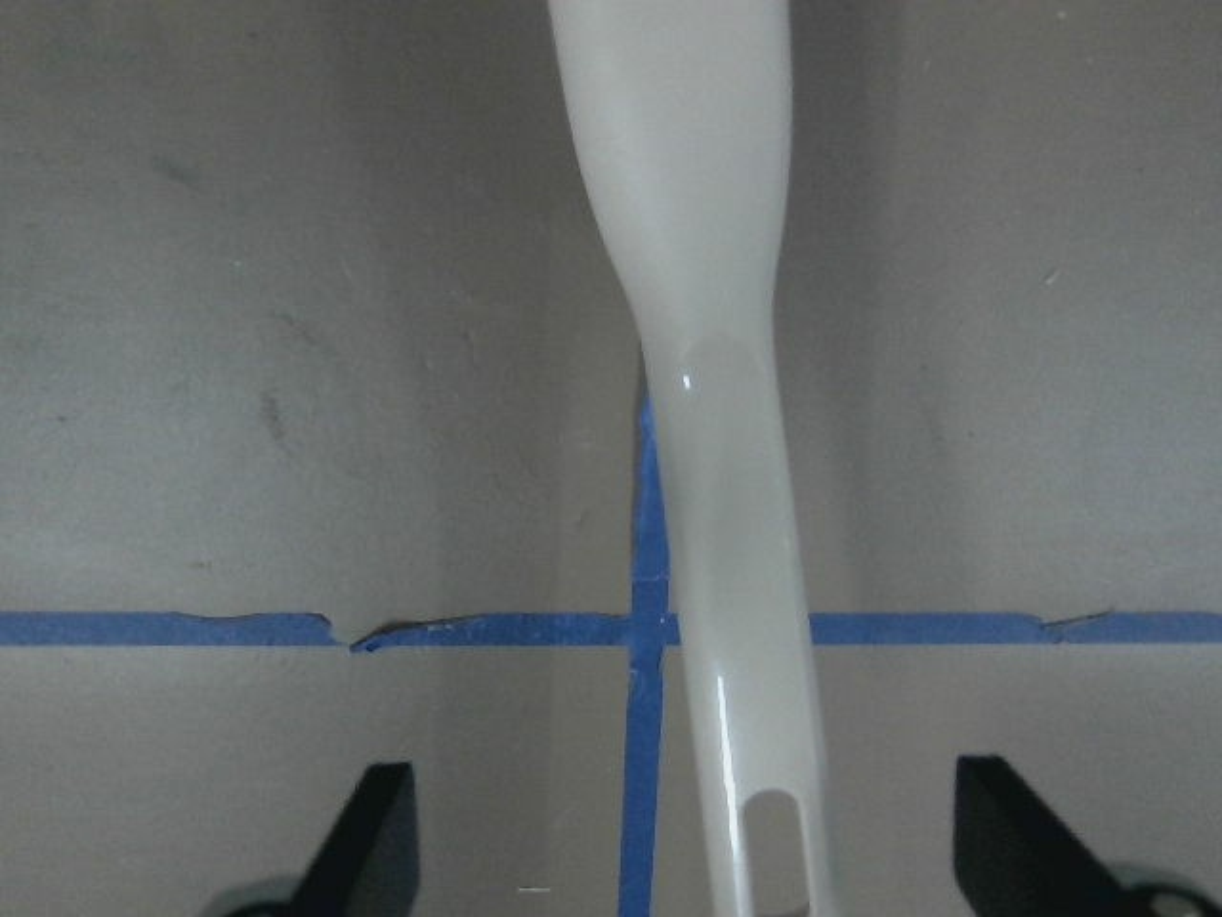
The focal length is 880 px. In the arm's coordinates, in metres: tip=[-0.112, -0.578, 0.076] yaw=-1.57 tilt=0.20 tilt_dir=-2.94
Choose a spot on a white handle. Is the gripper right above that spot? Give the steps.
White handle: at (676, 85)
Going straight down, the gripper lands at: (649, 598)
Offset right in the picture ~ 0.001 m
Offset up in the picture ~ 0.120 m
Picture right, in the arm's axes = (cos(yaw), sin(yaw)) = (cos(-1.57), sin(-1.57)) = (0.001, -1.000)
Picture up, in the arm's axes = (-sin(yaw), cos(yaw)) = (1.000, 0.001)
Move = offset right * picture right + offset up * picture up = 0.001 * (0.001, -1.000) + 0.120 * (1.000, 0.001) = (0.120, -0.001) m
Target = tip + move = (-0.112, -0.578) + (0.120, -0.001) = (0.008, -0.579) m
Length of the move = sqrt(0.120**2 + (-0.001)**2) = 0.120 m
Lined up (within 0.02 m)? 0.120 >= 0.02, so no
